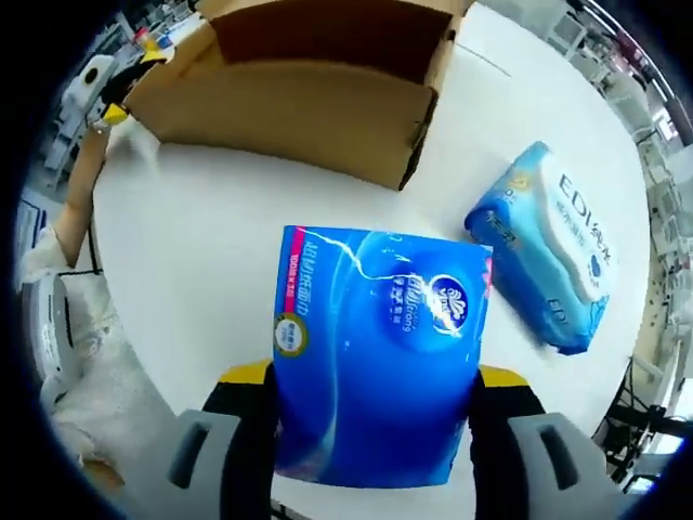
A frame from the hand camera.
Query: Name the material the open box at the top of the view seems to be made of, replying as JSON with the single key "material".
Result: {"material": "cardboard"}
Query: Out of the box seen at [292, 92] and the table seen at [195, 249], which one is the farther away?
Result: table
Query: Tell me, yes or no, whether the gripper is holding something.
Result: Yes, it is.
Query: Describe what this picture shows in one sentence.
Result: A gripper with black and yellow fingertips holds a blue tissue pack above a white table, with a light blue EDI pack and an open cardboard box nearby.
